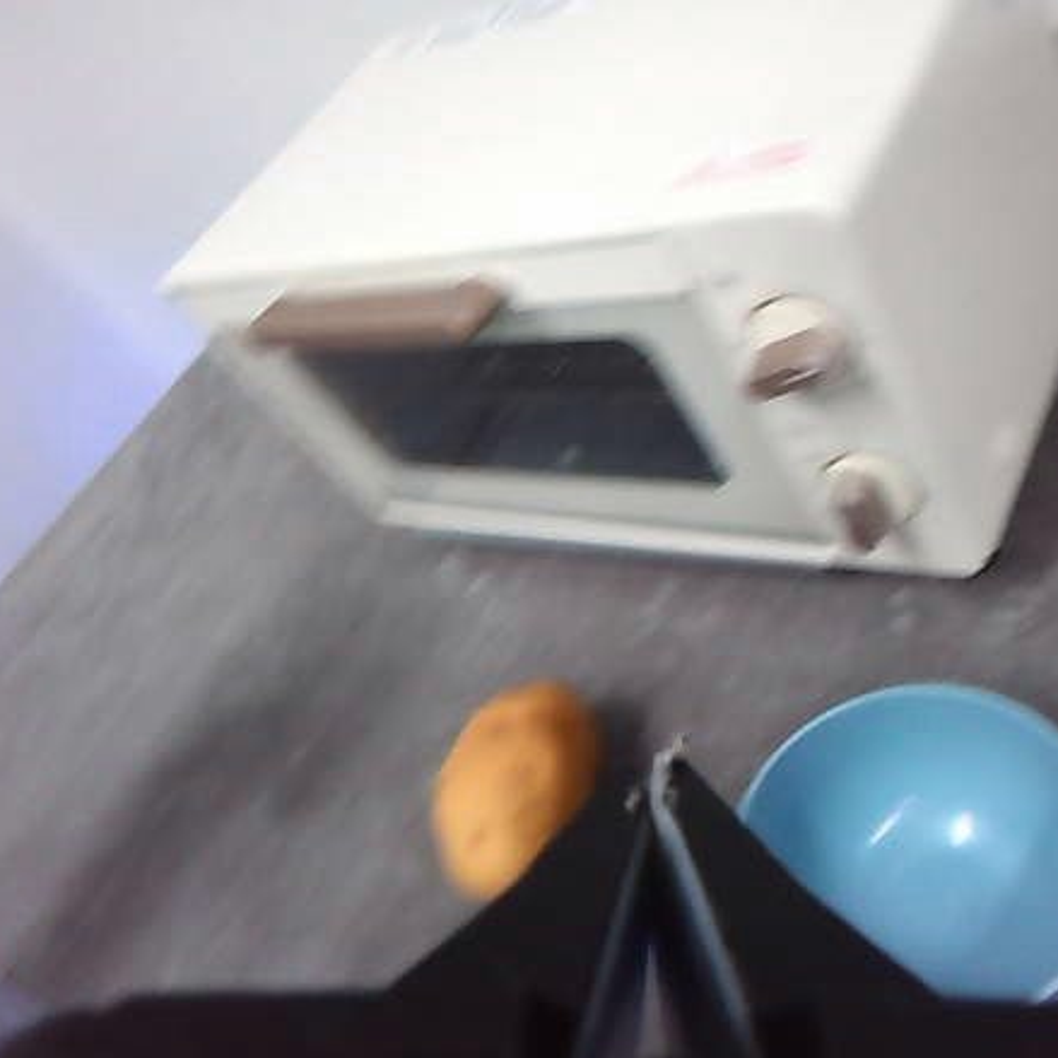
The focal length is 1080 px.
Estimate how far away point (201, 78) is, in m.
1.00
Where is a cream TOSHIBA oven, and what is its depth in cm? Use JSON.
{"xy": [721, 278], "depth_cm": 35.1}
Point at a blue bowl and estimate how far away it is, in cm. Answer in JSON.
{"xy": [936, 813], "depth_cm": 39.3}
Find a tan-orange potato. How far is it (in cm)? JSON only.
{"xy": [519, 772], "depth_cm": 43.5}
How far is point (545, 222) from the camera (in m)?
0.38
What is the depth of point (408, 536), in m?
0.67
